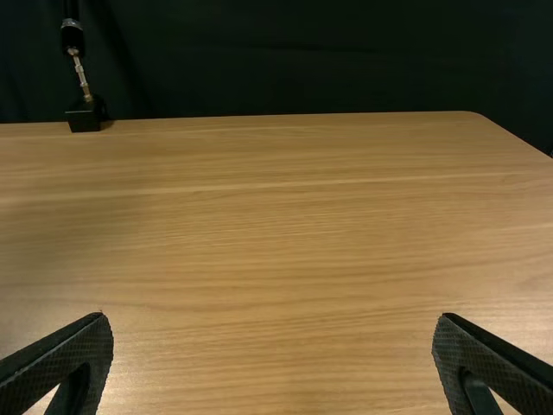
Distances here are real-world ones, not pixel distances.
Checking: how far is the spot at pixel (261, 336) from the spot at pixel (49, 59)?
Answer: roughly 632 millimeters
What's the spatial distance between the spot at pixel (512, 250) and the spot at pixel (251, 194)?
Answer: About 279 millimeters, straight-line.
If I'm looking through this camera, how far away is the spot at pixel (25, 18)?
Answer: Roughly 556 millimeters.
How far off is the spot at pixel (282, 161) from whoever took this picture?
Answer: Depth: 467 millimeters.
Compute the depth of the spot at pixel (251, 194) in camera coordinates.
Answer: The camera is 403 millimeters from the spot at pixel (251, 194).
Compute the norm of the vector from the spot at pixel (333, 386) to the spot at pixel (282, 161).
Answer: My estimate is 309 millimeters.
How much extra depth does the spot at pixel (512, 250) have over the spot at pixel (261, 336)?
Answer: 77 millimeters behind.
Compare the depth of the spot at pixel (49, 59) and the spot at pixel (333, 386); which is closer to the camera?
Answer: Should be the spot at pixel (333, 386).
